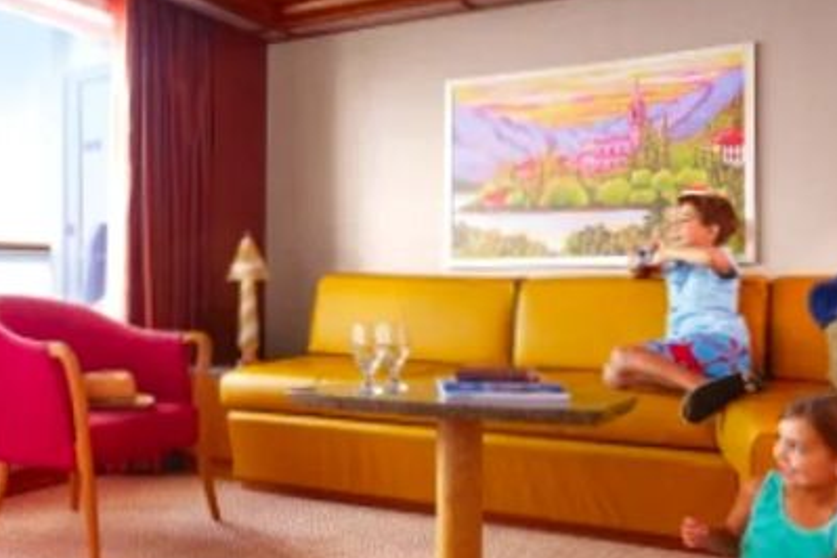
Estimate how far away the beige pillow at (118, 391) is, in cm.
277.5
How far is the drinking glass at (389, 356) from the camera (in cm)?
226.2
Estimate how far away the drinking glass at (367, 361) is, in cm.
225.4
